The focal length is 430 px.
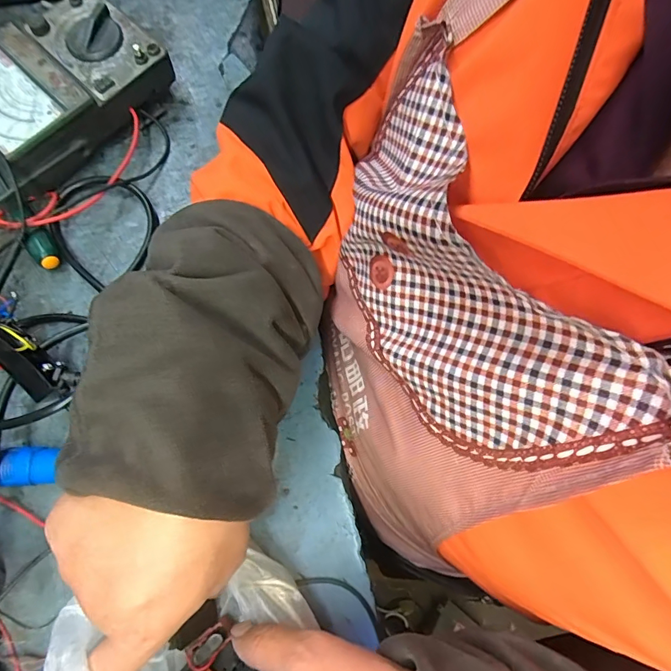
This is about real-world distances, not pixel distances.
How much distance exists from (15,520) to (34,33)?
1.319 feet

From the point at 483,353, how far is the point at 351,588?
214 mm

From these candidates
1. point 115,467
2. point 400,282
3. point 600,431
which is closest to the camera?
point 600,431

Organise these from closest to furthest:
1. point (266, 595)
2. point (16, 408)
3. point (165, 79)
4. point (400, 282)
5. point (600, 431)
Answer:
1. point (600, 431)
2. point (400, 282)
3. point (266, 595)
4. point (16, 408)
5. point (165, 79)

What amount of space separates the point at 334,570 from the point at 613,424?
228 mm

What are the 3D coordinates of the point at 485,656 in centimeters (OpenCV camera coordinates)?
(7.5, 16.2, 20.8)

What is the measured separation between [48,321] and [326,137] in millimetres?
260

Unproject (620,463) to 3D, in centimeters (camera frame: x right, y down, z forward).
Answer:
(9.2, 4.2, 14.2)

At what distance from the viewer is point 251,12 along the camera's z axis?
444 millimetres

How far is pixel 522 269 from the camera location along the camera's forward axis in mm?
178

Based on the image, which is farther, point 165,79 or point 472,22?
point 165,79

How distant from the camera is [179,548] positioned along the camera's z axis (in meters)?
0.189

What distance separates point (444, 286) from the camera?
196mm

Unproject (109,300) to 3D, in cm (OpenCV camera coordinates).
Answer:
(-11.2, -1.7, 20.7)

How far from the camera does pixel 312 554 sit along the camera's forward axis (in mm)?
300

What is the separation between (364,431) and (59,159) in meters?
0.329

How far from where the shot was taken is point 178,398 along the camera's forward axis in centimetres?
18.5

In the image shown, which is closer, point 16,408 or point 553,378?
point 553,378

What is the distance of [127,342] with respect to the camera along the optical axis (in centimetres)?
19.4

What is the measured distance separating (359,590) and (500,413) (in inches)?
7.88

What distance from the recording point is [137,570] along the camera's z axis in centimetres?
18.4

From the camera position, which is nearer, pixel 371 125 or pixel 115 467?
pixel 115 467

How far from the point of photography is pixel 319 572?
0.975 ft
